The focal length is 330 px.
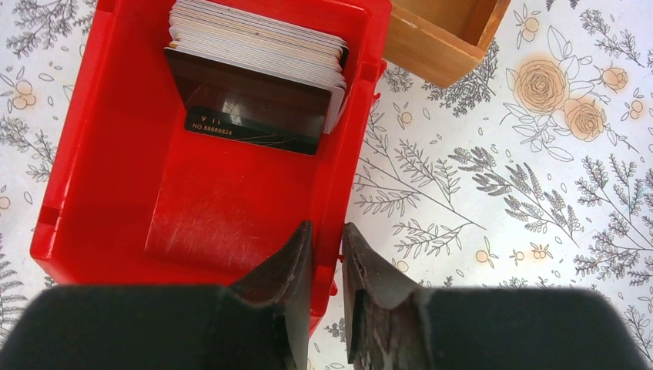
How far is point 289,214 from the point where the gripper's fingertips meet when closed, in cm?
6.9

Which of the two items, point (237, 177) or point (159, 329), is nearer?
point (159, 329)

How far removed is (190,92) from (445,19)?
17.3 centimetres

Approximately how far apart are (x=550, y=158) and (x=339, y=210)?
7.12 inches

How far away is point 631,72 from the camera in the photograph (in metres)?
0.240

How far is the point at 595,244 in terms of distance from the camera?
23.5 cm

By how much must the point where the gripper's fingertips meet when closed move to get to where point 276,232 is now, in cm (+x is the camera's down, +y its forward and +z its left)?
(0.9, 6.3, 3.3)

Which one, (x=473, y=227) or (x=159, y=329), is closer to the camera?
(x=159, y=329)

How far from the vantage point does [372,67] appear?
0.473 feet

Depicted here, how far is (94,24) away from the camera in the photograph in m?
0.134

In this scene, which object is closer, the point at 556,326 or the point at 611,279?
the point at 556,326

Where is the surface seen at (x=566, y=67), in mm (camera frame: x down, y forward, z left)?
(-87, 236, -170)

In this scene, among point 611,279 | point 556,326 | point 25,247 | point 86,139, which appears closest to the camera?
point 556,326

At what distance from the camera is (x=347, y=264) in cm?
9.4

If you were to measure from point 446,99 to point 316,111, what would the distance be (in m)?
0.101

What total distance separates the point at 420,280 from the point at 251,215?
120mm

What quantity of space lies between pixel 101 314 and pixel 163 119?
7.22 inches

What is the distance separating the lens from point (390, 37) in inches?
7.78

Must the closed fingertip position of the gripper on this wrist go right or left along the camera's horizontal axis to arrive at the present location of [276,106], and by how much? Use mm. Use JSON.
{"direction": "left", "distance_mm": 28}

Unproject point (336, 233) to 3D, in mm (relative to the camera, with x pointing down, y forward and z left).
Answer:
(19, 140, -3)

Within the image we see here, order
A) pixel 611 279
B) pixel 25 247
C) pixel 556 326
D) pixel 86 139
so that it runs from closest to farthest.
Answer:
pixel 556 326 → pixel 86 139 → pixel 25 247 → pixel 611 279

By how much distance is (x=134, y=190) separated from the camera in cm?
18.0

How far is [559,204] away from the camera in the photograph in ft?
0.766

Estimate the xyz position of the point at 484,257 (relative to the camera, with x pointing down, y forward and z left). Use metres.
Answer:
(0.047, 0.228, -0.107)

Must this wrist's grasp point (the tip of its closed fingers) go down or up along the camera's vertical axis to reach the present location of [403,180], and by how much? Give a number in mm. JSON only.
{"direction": "up", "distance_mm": 24}

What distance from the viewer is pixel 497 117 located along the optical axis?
23.1cm

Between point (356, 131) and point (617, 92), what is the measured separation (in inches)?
8.83
